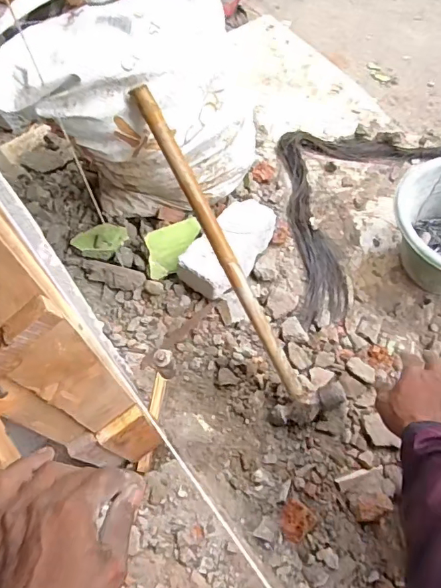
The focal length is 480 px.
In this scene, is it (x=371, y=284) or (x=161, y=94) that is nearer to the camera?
(x=161, y=94)

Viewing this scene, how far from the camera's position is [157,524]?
0.711 meters

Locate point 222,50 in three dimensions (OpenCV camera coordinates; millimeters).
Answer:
(4, -381, 731)

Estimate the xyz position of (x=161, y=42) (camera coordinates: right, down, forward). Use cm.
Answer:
(-8.1, -34.4, 64.1)

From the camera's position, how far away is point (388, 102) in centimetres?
138.3

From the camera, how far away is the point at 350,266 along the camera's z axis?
3.106 feet

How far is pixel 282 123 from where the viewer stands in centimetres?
113.1

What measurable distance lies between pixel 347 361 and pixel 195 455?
0.304 m

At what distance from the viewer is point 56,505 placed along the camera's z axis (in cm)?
32.3

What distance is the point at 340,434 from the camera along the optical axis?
0.792 m

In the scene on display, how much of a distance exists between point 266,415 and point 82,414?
14.27 inches

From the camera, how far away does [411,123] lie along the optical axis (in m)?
1.340

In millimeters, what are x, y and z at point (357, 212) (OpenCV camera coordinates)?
(293, -174, 1000)

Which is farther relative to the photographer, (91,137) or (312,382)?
(312,382)

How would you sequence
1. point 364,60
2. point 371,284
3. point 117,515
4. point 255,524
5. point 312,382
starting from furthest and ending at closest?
point 364,60
point 371,284
point 312,382
point 255,524
point 117,515

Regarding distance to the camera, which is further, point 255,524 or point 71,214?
point 71,214

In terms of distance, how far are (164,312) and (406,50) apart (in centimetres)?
124.2

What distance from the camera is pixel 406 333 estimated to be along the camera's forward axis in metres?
0.880

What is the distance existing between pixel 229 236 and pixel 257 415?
32.2 centimetres

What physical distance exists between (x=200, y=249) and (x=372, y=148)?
1.664ft

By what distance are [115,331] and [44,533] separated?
1.846 feet

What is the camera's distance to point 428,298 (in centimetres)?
92.4

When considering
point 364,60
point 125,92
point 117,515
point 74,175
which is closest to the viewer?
point 117,515
